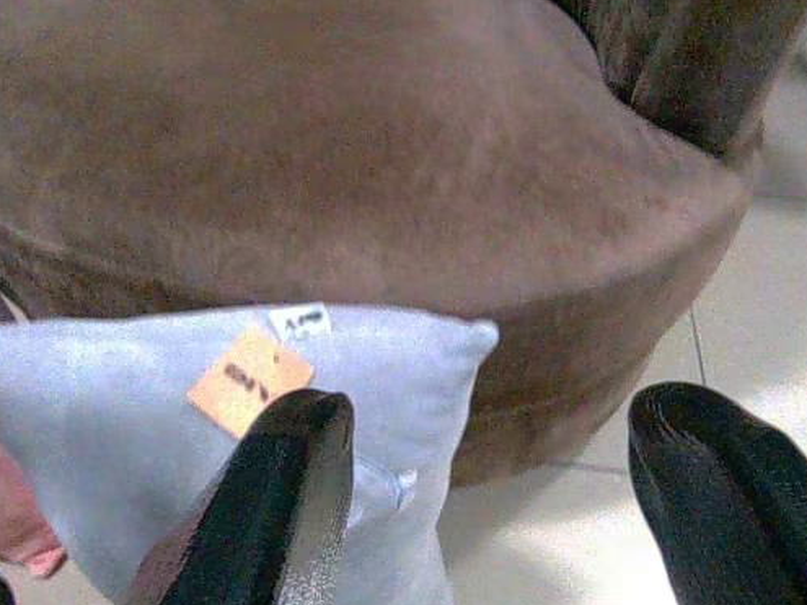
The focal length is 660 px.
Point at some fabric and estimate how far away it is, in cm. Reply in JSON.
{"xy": [83, 400], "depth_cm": 32.6}
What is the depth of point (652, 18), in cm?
47.1
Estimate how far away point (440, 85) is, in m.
0.48
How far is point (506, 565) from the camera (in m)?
0.68
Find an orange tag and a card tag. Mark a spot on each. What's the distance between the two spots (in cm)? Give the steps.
Orange tag: pixel (256, 369), depth ~ 33.1 cm
Card tag: pixel (304, 320), depth ~ 34.0 cm
Offset across the image ~ 3.3 cm
Depth offset = 34.0 - 33.1 = 0.9 cm
Distance = sqrt(offset across the image**2 + depth offset**2) = sqrt(3.3**2 + 0.9**2) = 3.4 cm
